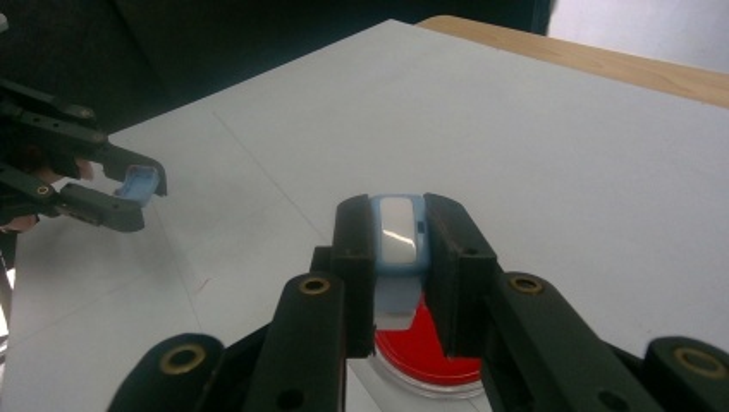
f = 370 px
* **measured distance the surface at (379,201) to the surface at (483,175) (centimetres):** 19
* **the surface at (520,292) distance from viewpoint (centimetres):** 7
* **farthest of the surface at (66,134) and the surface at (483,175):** surface at (483,175)
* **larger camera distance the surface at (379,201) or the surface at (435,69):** surface at (435,69)
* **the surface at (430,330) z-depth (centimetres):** 18
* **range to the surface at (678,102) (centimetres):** 29
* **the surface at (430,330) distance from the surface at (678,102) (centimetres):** 28
